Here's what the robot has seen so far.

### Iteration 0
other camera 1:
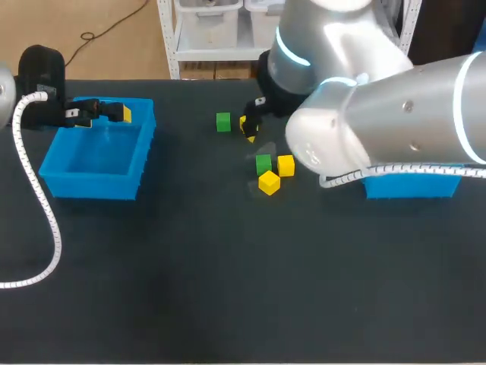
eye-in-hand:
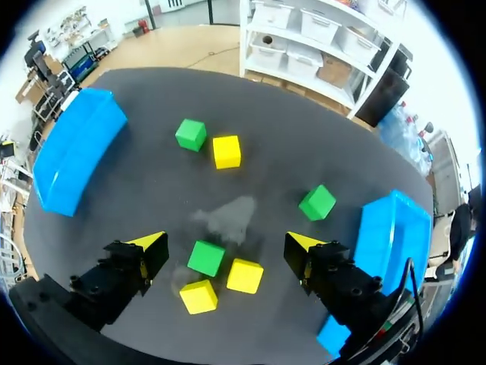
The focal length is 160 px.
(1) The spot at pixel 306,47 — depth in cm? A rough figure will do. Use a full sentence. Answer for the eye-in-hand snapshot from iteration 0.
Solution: The estimated depth of the spot at pixel 306,47 from the camera is 96 cm.
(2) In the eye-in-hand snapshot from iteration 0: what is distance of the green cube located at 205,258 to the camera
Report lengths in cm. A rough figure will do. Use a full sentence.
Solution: The camera is separated from the green cube located at 205,258 by 15 cm.

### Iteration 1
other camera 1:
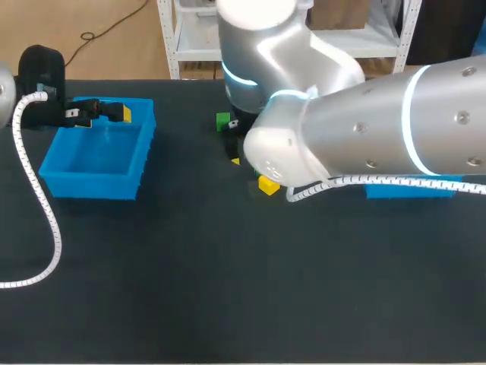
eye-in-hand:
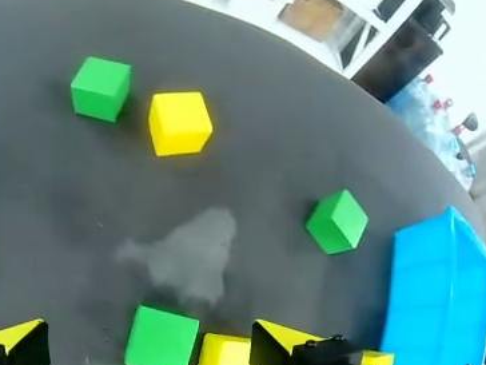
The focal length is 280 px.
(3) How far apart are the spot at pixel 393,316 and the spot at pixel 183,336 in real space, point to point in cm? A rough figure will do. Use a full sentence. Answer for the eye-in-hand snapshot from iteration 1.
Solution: The 3D distance between the spot at pixel 393,316 and the spot at pixel 183,336 comes to 19 cm.
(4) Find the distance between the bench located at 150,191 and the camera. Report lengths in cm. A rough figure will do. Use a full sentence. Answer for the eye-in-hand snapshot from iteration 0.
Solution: The camera is separated from the bench located at 150,191 by 19 cm.
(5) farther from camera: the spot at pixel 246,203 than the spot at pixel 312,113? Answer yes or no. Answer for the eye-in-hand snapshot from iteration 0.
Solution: No
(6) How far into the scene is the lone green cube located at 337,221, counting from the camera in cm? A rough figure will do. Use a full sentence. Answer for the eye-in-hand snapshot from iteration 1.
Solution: Relative to the camera, the lone green cube located at 337,221 sits at a depth of 18 cm.
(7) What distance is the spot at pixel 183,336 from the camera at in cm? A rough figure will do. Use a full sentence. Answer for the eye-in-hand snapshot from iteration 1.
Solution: The distance between the lens and the spot at pixel 183,336 is 11 cm.
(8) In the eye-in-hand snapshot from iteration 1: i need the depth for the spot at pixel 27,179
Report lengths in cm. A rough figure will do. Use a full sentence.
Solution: The camera is separated from the spot at pixel 27,179 by 13 cm.
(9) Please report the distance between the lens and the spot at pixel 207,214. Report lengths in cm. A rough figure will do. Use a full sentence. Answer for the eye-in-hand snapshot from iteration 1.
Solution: The distance between the camera and the spot at pixel 207,214 comes out to 17 cm.
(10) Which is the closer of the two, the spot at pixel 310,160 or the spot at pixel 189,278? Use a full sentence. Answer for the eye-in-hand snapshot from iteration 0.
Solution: Checking the spot at pixel 310,160 against the spot at pixel 189,278, the one with less depth is the spot at pixel 189,278.
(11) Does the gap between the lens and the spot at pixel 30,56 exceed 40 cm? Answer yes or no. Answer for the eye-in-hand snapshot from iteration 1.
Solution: No
